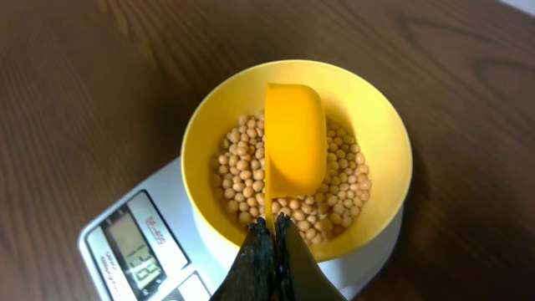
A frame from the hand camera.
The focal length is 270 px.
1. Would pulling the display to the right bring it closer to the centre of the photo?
yes
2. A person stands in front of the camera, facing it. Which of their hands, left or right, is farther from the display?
left
